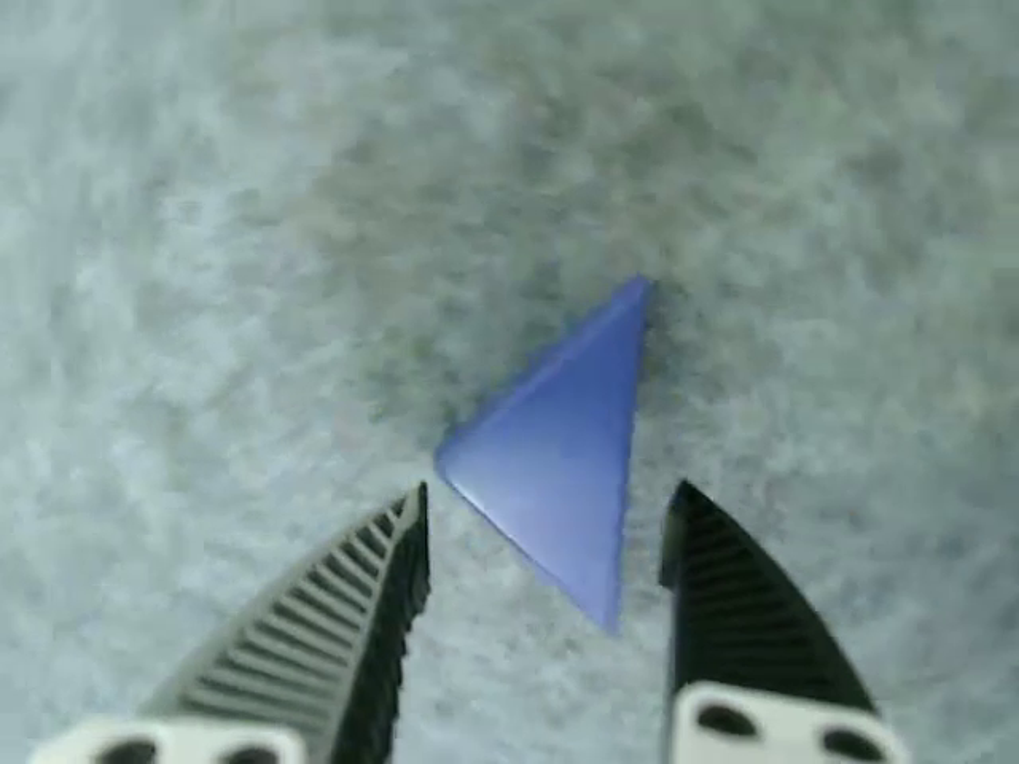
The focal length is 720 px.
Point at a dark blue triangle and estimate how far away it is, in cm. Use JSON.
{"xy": [559, 446], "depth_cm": 13.5}
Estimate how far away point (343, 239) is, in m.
0.143
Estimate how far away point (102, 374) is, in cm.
15.5
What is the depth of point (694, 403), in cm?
14.3
